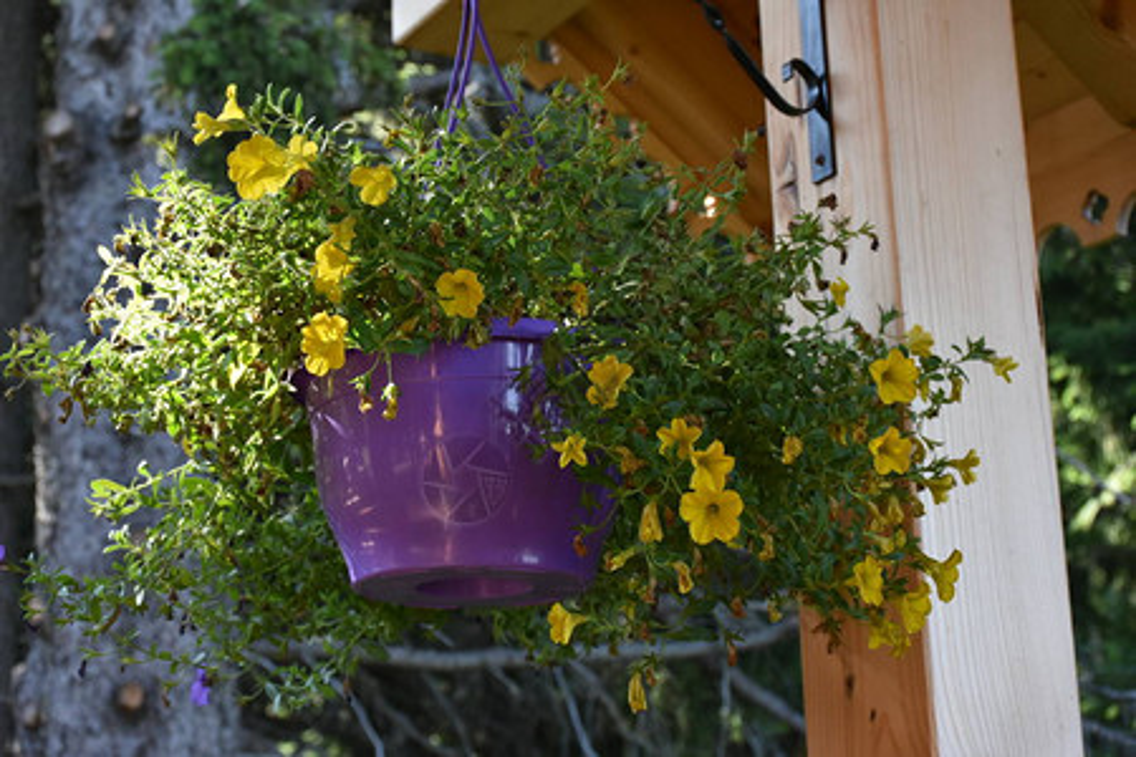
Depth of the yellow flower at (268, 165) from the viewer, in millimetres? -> 1691 mm
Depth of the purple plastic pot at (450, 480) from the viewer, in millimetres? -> 1737 mm
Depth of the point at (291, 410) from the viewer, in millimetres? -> 1873 mm
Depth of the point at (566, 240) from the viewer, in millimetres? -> 1772 mm
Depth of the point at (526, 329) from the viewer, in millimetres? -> 1754 mm
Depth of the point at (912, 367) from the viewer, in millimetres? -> 1737 mm
